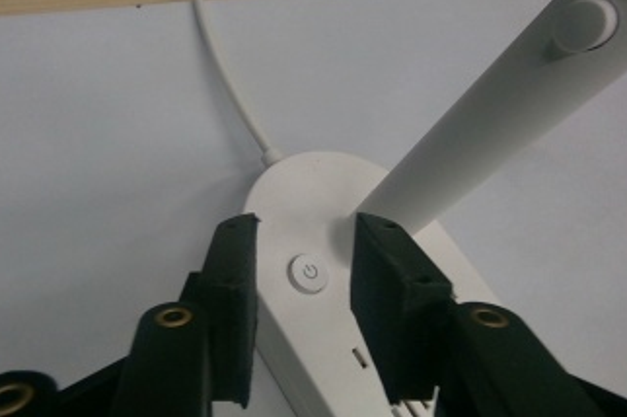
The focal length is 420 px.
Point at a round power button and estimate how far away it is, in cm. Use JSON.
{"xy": [306, 273], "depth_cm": 16.1}
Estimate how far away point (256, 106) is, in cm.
24.1
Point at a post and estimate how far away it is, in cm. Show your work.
Position in the image: (497, 106)
Edges: (493, 65), (545, 133)
Apparent size = √((545 - 493)² + (133 - 65)²) = 86 px
True size ≈ 2.1 cm
Distance = focal length × true size / apparent size = 420 × 2.1 / 86 = 10.3 cm
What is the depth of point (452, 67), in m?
0.326
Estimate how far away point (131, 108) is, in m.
0.214
